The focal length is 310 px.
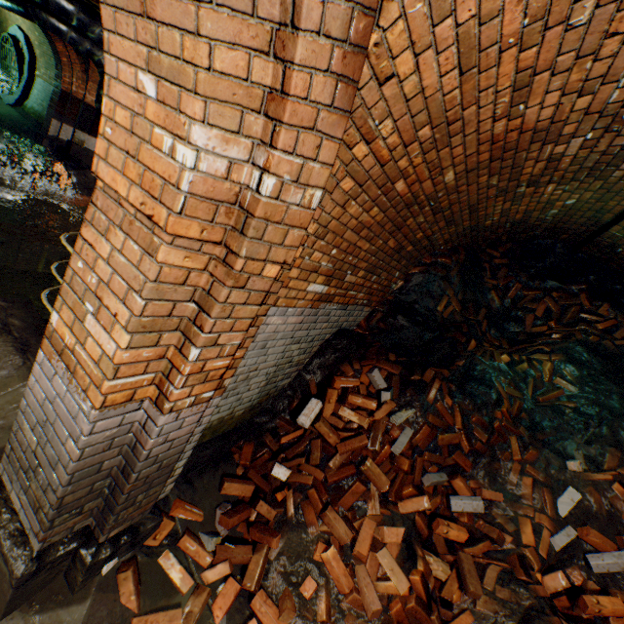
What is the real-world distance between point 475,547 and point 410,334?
2547 mm

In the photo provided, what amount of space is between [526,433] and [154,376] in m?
4.14

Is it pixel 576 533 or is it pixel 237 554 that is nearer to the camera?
pixel 237 554

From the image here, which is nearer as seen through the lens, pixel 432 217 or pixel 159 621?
pixel 159 621

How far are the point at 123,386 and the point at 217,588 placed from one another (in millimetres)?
2054

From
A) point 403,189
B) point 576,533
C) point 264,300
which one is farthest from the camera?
point 576,533

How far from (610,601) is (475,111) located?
13.5ft

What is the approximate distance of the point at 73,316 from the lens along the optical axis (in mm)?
1688

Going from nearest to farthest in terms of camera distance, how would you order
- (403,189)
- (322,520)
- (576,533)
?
(403,189)
(322,520)
(576,533)

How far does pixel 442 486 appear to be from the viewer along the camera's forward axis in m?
3.53

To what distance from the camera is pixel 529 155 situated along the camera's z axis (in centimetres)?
264

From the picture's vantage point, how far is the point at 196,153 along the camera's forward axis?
1.19 meters

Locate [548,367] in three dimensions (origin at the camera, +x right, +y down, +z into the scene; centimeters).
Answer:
(335, 78, 442)

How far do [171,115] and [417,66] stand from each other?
1.17 m

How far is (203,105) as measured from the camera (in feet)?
3.66

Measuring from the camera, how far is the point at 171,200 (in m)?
1.27

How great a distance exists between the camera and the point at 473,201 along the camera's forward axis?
3449 millimetres

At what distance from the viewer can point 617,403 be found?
3.79 meters

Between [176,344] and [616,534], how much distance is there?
14.6 feet

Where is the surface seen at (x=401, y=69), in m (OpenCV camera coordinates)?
(0.42, -1.14, 1.47)

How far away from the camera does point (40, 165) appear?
35.5ft

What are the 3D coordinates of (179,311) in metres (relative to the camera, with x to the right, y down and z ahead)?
(-0.69, 0.00, 1.63)
